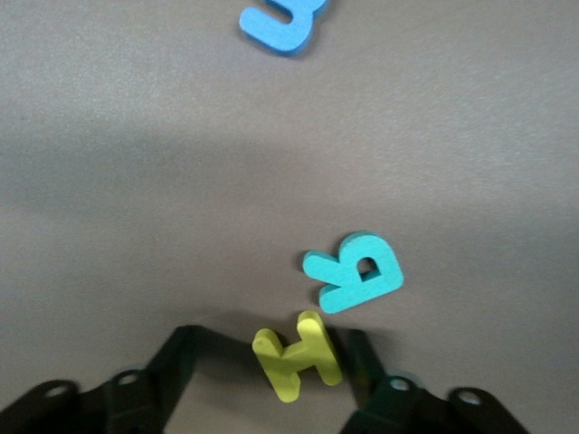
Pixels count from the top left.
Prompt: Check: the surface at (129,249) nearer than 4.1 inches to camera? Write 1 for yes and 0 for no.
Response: 0

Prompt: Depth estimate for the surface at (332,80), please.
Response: 13.0 centimetres

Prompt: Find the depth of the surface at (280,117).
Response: 13.3 centimetres

